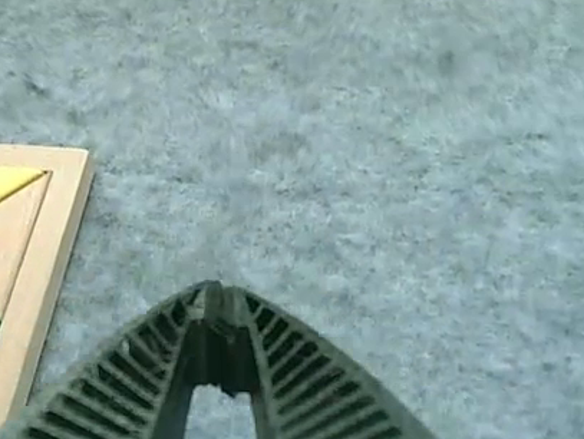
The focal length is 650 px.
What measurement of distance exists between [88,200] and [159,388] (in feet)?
0.390

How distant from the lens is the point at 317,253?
7.55 inches

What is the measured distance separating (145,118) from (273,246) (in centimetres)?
6.7

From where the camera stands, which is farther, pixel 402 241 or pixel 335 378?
pixel 402 241

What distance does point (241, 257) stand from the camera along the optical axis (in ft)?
0.630

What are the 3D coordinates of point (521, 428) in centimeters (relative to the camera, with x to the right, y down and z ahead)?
(5.7, 5.2, 16.7)

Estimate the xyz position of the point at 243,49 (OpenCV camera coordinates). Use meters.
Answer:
(-0.018, -0.062, 0.232)

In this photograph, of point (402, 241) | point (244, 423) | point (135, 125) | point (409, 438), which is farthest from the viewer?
point (135, 125)

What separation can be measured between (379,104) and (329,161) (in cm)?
2.8

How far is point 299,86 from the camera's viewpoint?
222 mm

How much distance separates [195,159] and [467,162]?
0.283ft

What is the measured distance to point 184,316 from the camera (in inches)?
4.62

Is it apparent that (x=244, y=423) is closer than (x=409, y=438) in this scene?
No

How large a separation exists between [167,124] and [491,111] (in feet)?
0.354

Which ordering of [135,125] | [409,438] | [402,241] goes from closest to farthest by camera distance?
[409,438] < [402,241] < [135,125]

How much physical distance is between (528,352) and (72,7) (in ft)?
0.664

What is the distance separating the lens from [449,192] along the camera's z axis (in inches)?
7.84

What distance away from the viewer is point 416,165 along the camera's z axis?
0.204 m

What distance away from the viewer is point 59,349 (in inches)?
7.17

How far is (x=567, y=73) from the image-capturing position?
0.717 ft

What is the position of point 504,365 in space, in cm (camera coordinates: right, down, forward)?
(5.5, 3.8, 17.5)

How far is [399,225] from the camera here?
7.67 inches

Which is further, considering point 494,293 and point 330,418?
point 494,293
